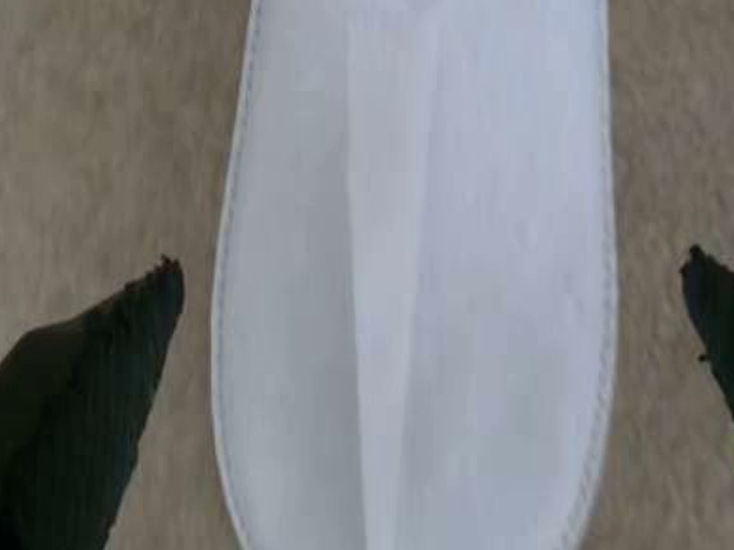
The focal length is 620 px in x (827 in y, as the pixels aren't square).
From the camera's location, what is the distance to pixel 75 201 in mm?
181

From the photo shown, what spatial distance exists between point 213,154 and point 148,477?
74mm

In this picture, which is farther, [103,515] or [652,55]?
[652,55]

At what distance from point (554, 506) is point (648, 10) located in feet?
0.35

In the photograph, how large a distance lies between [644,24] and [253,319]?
4.94 inches

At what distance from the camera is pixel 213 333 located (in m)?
0.18

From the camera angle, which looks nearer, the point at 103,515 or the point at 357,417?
the point at 103,515

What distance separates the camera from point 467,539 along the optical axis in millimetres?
171

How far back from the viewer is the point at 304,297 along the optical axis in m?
0.17

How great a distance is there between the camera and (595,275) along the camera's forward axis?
6.54 inches

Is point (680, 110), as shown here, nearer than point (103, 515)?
No

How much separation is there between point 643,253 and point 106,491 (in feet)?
0.46

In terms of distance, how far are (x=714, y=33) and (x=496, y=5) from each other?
0.06 m

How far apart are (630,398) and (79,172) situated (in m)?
0.16

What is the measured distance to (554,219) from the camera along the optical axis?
0.547 ft

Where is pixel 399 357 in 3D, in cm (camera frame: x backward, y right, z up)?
(-17.2, 0.9, -1.7)

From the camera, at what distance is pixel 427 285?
0.560ft

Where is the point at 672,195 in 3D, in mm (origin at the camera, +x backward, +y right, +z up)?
(-167, 85, 16)

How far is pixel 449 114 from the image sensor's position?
6.66 inches

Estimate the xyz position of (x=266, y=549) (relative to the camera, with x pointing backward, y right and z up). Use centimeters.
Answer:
(-17.5, -2.8, -5.9)

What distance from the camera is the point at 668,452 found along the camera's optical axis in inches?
6.56
